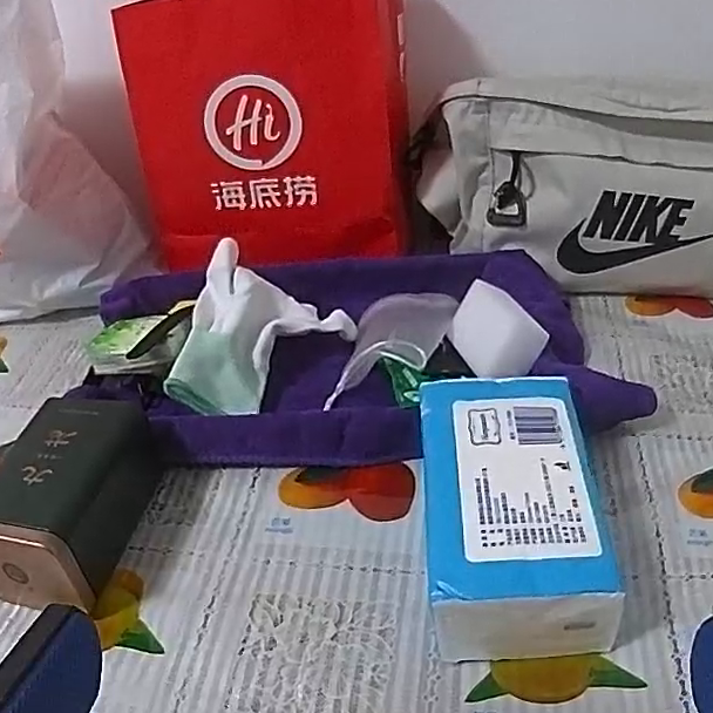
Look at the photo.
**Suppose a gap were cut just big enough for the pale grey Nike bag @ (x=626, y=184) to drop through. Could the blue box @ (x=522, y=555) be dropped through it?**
Yes

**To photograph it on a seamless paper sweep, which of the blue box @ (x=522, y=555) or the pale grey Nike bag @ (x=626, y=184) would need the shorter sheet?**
The blue box

